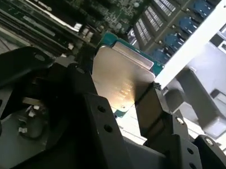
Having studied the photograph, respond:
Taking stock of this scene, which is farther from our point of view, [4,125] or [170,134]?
[4,125]

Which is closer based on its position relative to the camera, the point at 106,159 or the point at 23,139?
the point at 106,159

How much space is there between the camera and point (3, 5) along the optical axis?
31.3 cm

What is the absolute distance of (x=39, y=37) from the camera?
337 mm

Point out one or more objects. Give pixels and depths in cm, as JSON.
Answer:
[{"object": "cpu", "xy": [121, 80], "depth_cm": 14.7}]

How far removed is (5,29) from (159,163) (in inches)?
12.77

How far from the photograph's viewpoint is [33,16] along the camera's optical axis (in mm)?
323

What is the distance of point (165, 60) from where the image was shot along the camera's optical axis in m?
0.228

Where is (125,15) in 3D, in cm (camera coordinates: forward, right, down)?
(32.8, 1.8, -10.2)

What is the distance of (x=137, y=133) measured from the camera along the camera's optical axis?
0.487 meters

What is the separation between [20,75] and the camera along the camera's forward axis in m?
0.091

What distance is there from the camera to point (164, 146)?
103 mm

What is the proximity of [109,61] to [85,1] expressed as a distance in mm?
206

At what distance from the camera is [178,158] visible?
8.5cm

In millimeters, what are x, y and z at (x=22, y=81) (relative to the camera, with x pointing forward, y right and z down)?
(95, -39, -1)

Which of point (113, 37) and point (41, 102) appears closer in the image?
point (41, 102)

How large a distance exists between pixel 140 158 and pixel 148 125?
5.0cm
